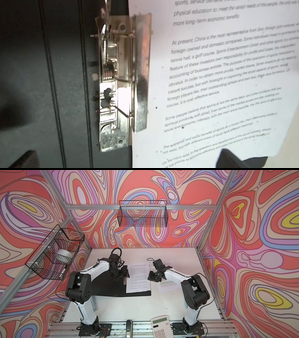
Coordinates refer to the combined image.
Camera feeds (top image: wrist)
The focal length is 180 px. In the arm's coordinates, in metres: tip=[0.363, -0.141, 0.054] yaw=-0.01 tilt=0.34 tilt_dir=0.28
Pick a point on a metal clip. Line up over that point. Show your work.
Metal clip: pixel (116, 80)
Spot straight below the gripper: (105, 116)
Error right in the picture ~ 0.007 m
Error up in the picture ~ 0.028 m
Picture right, in the arm's axes = (cos(yaw), sin(yaw)) = (cos(-0.01), sin(-0.01)) = (1.000, -0.010)
Picture up, in the arm's axes = (-sin(yaw), cos(yaw)) = (0.010, 1.000)
Move = error right * picture right + error up * picture up = 0.007 * (1.000, -0.010) + 0.028 * (0.010, 1.000) = (0.007, 0.028) m
Goal = tip + move = (0.363, -0.141) + (0.007, 0.028) = (0.370, -0.113) m
Length of the move = sqrt(0.007**2 + 0.028**2) = 0.029 m
Already lined up (within 0.02 m)? 0.029 >= 0.02, so no
